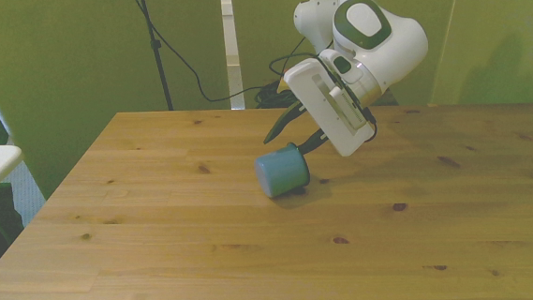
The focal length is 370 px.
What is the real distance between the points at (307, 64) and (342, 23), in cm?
10.2
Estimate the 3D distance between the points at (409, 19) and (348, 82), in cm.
16.3
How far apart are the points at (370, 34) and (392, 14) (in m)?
0.067
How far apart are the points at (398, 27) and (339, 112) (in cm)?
18.2
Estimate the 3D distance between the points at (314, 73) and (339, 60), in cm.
4.9
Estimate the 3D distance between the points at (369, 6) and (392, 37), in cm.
6.8
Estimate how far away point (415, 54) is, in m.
0.649
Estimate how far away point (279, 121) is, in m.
0.677
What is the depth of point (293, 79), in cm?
64.4
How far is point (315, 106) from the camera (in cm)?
66.5
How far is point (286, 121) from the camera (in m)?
0.670
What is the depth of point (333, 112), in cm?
67.5
